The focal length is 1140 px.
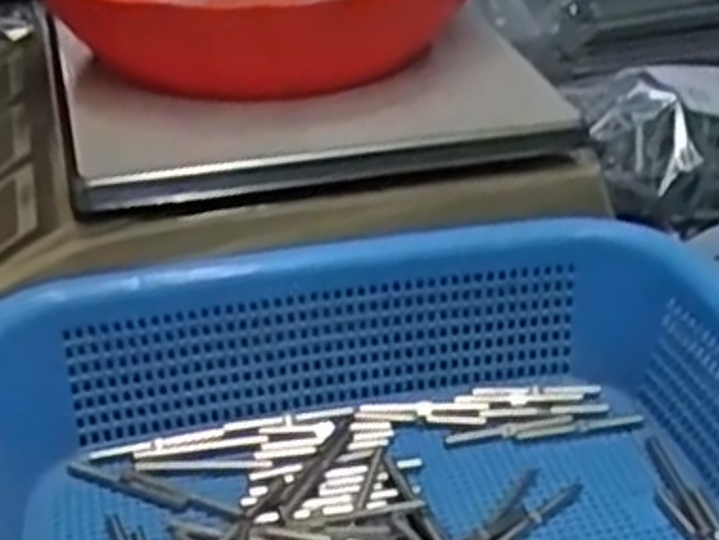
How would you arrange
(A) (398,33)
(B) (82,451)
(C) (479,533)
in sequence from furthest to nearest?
(A) (398,33)
(B) (82,451)
(C) (479,533)

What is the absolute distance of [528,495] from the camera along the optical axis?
42.5cm

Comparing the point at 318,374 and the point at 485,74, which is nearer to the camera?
the point at 318,374

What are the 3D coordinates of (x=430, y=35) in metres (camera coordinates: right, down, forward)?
(0.031, -0.103, 0.513)

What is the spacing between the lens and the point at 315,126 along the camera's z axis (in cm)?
45.7

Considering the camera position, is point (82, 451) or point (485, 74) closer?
point (82, 451)

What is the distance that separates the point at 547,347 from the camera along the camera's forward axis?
48.5 centimetres

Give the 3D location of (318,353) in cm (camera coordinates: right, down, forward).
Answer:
(-1.7, 3.4, 46.4)

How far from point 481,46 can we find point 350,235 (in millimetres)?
136

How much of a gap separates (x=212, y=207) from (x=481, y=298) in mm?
116

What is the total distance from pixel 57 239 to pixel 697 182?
0.970 ft

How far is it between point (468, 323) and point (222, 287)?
0.105 m

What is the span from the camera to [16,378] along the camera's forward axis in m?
0.422

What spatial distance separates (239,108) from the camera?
0.470 m

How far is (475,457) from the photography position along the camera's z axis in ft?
1.478

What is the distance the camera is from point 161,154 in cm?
42.8

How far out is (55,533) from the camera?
0.409m

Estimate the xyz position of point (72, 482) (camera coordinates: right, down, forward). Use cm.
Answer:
(-11.0, 8.1, 43.0)

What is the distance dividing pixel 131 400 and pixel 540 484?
0.533ft

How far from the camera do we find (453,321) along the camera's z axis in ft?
1.551

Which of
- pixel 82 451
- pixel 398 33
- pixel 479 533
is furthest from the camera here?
pixel 398 33

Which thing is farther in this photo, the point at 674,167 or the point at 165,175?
the point at 674,167

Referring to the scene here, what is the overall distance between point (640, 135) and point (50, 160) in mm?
266
